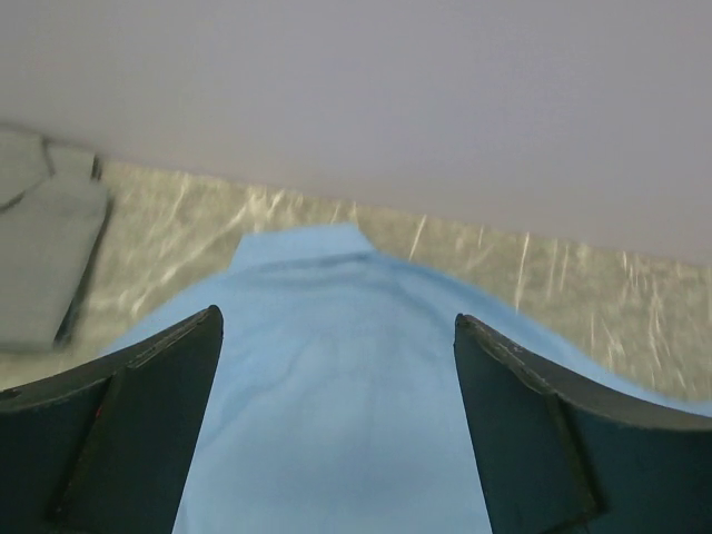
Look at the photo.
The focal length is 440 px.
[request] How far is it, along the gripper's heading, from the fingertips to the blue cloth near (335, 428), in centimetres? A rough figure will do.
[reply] approximately 7 cm
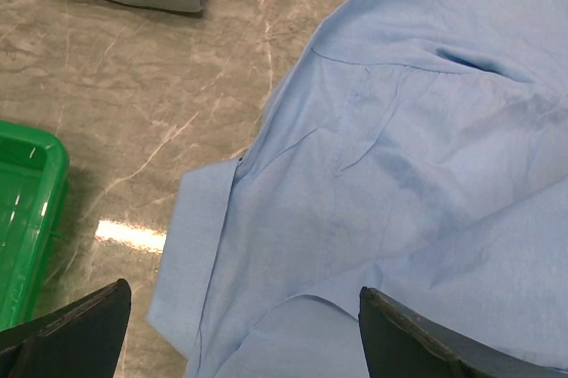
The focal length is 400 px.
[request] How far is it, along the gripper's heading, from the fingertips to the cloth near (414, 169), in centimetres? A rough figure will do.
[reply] approximately 21 cm
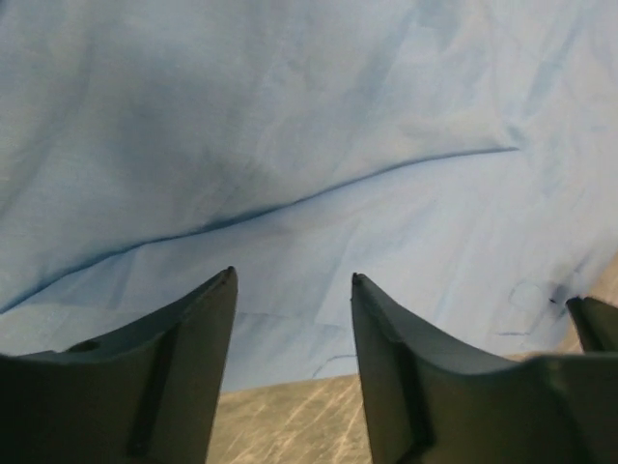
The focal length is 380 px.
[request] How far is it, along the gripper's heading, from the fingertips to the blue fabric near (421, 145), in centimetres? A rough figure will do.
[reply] approximately 11 cm
